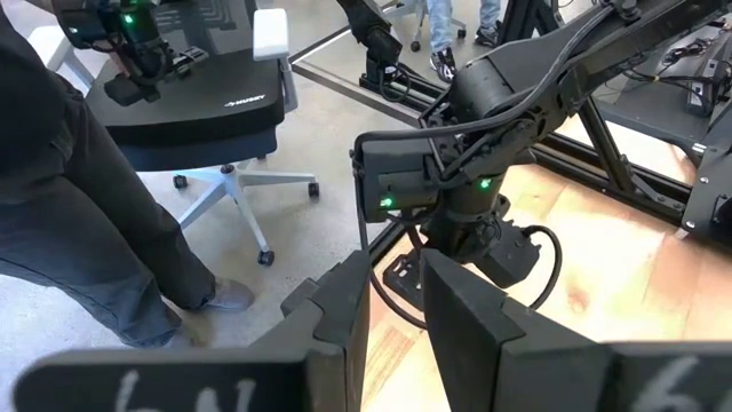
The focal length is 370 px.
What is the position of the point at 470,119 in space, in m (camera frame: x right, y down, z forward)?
(0.077, -0.063, 0.273)

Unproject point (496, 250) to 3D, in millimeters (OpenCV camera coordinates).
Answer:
(128, 44, 361)

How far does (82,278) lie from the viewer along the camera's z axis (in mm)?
746

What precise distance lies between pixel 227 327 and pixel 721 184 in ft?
4.303

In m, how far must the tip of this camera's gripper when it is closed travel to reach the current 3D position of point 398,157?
0.200

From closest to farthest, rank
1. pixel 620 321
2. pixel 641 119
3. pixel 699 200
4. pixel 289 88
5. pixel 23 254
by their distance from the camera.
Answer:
pixel 620 321
pixel 699 200
pixel 23 254
pixel 289 88
pixel 641 119

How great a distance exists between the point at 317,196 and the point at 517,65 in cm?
143.5

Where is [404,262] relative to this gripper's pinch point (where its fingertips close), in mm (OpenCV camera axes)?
(29, 40, 267)

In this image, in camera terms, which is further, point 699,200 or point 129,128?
point 129,128

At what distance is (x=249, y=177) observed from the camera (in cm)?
154.9

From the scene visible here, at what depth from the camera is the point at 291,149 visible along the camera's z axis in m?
1.881

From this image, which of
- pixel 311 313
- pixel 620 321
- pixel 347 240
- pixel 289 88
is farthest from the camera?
pixel 347 240

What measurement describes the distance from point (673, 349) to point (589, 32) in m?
0.276

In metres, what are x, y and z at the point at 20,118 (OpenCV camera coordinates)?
(-0.518, -0.129, 0.551)

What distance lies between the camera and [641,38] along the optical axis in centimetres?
23.8

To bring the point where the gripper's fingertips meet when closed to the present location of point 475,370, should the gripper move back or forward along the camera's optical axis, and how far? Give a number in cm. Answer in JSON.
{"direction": "back", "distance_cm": 3.6}

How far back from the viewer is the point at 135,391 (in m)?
0.035

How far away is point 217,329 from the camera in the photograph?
4.134ft

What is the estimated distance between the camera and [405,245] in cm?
51.4

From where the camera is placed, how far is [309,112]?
2095mm

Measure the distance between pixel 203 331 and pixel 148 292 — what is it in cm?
39.4

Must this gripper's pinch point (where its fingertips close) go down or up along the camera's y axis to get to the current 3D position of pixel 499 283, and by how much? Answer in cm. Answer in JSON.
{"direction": "down", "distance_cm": 6.0}

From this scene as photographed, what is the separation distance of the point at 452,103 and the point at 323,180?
4.789 feet

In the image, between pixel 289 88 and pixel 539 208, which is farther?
pixel 289 88

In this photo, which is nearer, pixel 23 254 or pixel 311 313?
pixel 311 313

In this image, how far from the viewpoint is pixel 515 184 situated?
58.6cm

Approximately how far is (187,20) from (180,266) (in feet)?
2.551
